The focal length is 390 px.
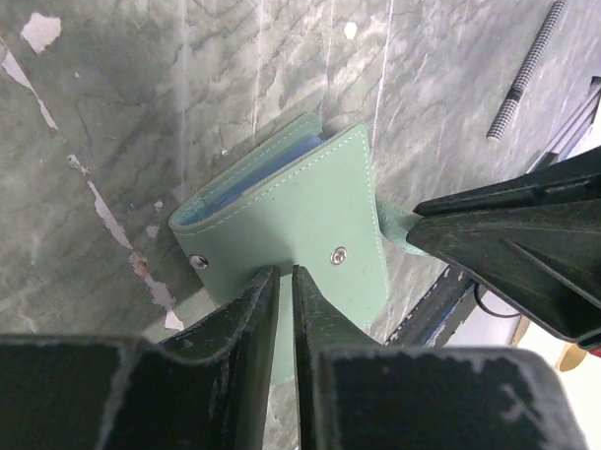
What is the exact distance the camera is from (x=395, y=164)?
21.9 cm

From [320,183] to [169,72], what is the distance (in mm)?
63

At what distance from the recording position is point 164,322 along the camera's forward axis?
0.139m

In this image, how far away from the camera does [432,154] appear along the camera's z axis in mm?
247

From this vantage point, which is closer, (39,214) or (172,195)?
(39,214)

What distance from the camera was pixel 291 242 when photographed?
0.480 feet

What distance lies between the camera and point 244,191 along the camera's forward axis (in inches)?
5.11

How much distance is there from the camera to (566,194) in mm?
145

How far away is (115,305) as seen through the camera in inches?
4.85

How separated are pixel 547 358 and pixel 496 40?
821 millimetres

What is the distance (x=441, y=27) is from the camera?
0.675 ft

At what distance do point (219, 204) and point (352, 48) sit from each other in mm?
89

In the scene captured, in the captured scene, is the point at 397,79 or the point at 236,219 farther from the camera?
the point at 397,79

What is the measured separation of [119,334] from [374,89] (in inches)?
5.87

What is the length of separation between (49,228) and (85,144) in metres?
0.025

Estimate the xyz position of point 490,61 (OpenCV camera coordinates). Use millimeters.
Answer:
(130, -112, 263)

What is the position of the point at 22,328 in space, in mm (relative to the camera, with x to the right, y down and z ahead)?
(-77, 29, 105)

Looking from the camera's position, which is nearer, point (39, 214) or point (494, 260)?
point (39, 214)

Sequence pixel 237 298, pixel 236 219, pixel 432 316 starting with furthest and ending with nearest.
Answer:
pixel 432 316 → pixel 236 219 → pixel 237 298

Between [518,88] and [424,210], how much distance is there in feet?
0.691

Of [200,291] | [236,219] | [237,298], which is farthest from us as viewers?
[200,291]

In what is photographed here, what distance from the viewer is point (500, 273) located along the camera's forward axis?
0.165 metres

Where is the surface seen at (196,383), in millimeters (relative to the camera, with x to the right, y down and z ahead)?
(-12, 19, 45)
